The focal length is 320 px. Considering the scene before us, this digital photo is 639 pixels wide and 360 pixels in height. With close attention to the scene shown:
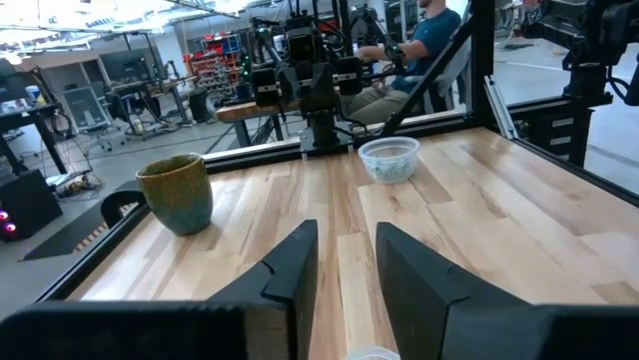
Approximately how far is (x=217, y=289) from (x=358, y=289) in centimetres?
17.3

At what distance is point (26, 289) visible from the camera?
2.139 meters

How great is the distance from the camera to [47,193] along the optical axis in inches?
123.52

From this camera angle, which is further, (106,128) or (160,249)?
(106,128)

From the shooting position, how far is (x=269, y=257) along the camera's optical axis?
7.9 centimetres

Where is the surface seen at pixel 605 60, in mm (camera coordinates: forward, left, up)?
(662, -587, 252)

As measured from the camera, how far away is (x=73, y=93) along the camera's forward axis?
4435 millimetres

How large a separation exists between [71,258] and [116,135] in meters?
3.376

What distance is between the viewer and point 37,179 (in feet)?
10.085

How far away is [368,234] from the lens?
438 millimetres

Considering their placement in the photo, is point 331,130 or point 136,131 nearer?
point 331,130

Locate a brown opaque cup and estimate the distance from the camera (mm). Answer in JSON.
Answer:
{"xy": [177, 192], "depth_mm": 483}

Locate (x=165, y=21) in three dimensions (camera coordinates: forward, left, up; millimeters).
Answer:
(4597, 2248, 2310)

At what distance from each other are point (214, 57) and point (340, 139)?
462.5 centimetres

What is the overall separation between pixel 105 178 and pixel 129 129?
1.699m

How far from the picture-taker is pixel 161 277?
1.427ft

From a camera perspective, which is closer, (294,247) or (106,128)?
(294,247)

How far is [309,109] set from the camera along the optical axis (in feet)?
2.374
